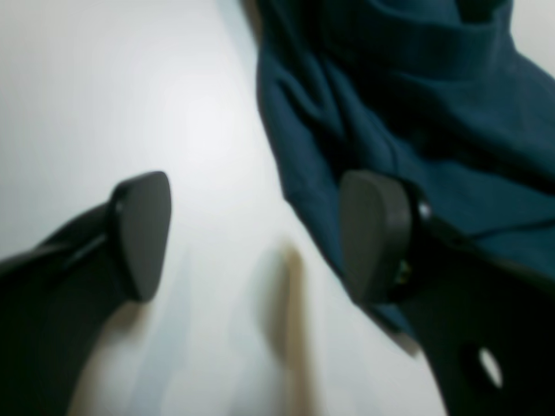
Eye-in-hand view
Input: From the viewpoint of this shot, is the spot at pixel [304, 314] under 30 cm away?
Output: yep
